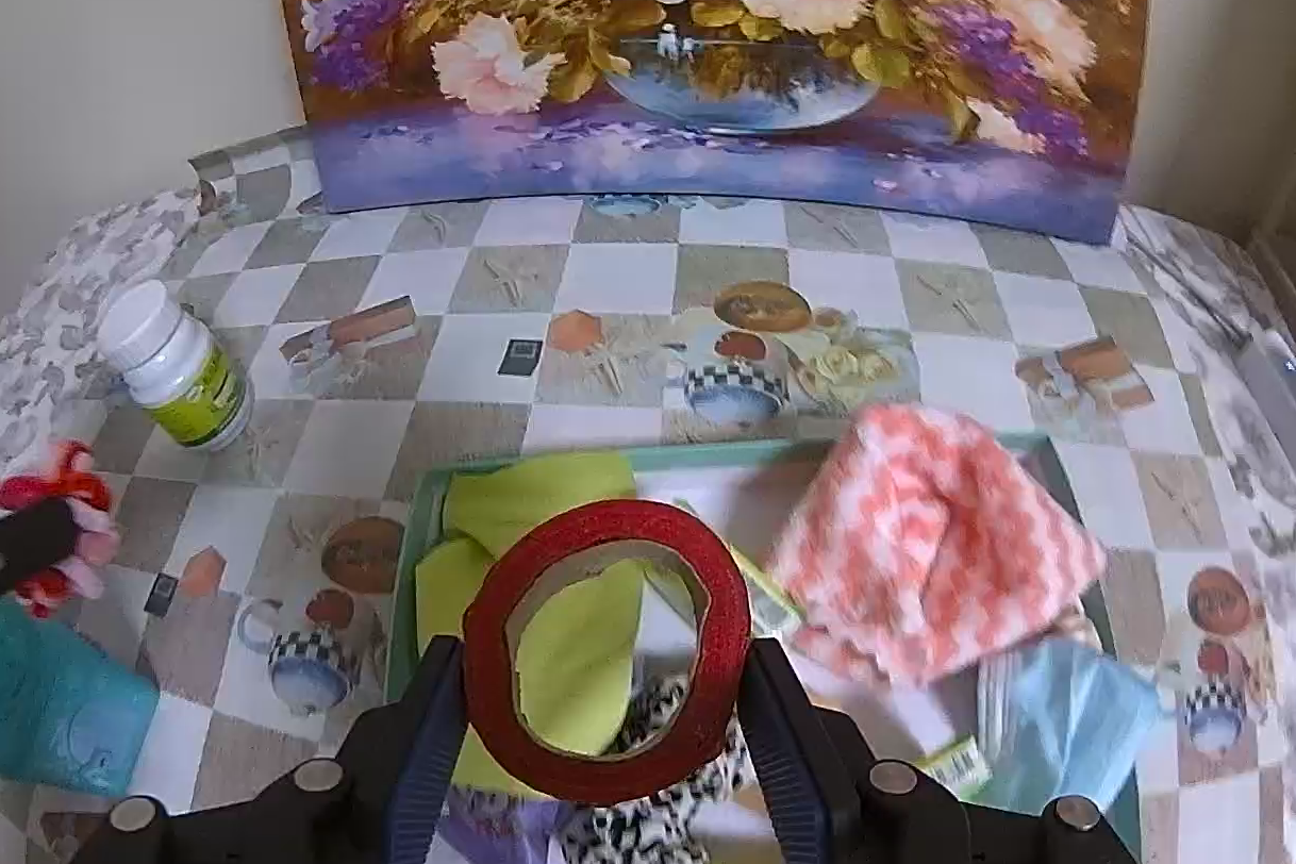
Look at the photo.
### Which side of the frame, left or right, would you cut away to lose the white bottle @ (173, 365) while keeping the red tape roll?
left

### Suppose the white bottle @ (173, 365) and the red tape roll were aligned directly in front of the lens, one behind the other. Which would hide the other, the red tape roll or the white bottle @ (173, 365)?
the red tape roll

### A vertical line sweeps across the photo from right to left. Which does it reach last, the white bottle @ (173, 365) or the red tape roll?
the white bottle

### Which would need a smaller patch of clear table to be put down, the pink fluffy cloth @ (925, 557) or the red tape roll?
the red tape roll

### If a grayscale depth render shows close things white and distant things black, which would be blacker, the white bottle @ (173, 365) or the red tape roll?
the white bottle

